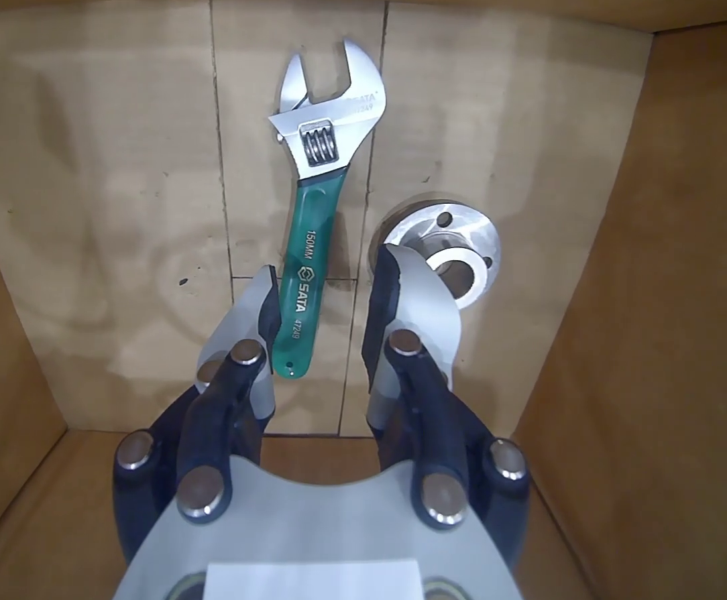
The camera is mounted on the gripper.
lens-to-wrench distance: 12.5 centimeters
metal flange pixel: (x=449, y=247)
